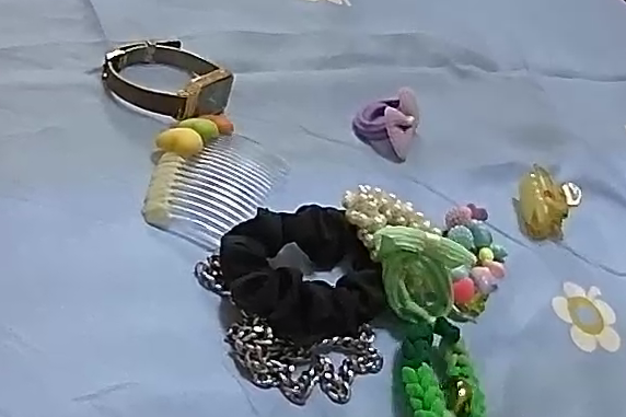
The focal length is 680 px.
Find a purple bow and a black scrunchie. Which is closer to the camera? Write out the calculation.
Purple bow: at (381, 123), depth ≈ 35.6 cm
Black scrunchie: at (309, 310), depth ≈ 24.4 cm
Compare the depths: 24.4 < 35.6
Closer: black scrunchie
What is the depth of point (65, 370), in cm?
21.7
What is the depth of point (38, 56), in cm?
31.7
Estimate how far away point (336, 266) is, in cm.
29.0
